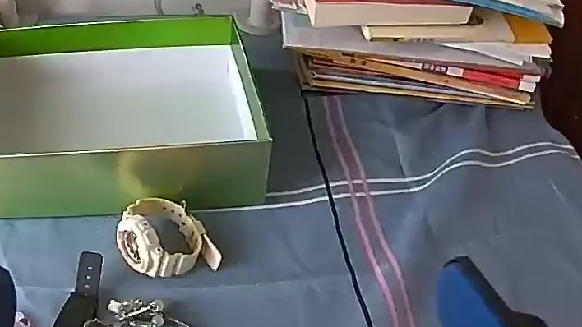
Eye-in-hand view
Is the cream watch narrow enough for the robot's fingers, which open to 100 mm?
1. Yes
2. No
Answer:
1
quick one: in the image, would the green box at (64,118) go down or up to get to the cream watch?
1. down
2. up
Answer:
1
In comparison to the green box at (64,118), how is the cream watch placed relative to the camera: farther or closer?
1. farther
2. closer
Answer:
2
